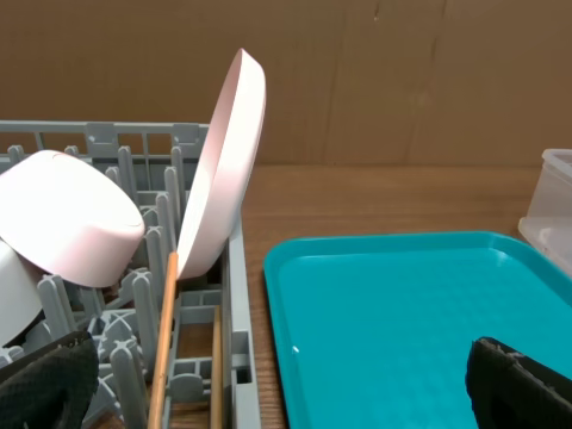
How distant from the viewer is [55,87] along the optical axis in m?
0.536

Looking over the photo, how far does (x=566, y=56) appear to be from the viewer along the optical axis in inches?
23.66

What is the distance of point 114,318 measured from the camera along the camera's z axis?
277 millimetres

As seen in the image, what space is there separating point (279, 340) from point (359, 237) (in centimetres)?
17.1

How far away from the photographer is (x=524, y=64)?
1.966 feet

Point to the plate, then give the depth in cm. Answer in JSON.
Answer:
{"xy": [222, 168], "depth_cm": 22.0}

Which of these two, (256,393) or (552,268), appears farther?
(552,268)

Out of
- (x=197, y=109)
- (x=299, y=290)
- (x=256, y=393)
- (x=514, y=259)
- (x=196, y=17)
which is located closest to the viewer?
(x=256, y=393)

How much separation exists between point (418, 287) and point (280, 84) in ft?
1.158

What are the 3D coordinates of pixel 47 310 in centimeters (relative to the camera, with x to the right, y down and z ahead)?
(-13.8, 5.5, 22.1)

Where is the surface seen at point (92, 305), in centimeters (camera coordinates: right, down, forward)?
(-14.4, 6.8, 28.6)

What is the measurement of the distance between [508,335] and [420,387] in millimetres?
109

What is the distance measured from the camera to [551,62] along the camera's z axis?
23.71 inches

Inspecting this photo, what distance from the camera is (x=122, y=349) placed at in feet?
0.583

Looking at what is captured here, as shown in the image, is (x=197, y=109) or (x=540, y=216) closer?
(x=540, y=216)

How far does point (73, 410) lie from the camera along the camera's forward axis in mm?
85

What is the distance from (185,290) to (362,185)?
0.338 metres

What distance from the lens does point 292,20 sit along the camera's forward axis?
52.8cm
